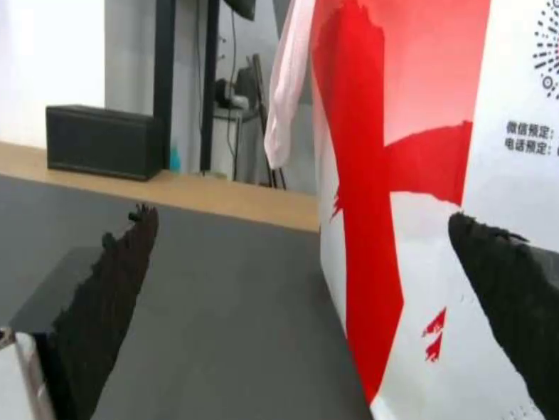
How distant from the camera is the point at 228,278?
414mm

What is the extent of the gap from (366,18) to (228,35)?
8.963 ft

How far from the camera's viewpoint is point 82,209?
20.98 inches

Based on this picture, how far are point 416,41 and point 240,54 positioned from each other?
291.7cm

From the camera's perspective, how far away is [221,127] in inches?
73.94

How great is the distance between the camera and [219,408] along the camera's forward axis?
251mm

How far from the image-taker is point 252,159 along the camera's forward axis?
105.63 inches

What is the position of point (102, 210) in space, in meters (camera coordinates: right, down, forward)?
(-0.278, 0.000, 0.539)

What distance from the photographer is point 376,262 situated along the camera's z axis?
0.21 m

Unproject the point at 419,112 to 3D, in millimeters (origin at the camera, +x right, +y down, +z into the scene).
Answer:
(76, -39, 189)

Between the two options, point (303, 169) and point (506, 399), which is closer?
point (506, 399)

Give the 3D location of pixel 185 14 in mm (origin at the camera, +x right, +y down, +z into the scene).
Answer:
(-365, -568, 1346)

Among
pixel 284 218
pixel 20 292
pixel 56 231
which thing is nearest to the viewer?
pixel 20 292

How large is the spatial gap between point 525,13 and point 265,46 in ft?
9.60

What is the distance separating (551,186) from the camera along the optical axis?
0.18 m

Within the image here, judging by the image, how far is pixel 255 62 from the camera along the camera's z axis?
8.976 ft

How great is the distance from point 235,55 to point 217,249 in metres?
2.52

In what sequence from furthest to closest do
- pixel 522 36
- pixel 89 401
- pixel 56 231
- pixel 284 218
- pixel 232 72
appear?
pixel 232 72 → pixel 284 218 → pixel 56 231 → pixel 522 36 → pixel 89 401

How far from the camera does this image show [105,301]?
95 millimetres

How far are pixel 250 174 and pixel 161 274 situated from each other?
2.33 m

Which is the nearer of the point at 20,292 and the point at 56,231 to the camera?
the point at 20,292

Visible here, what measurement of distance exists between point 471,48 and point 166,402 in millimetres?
255
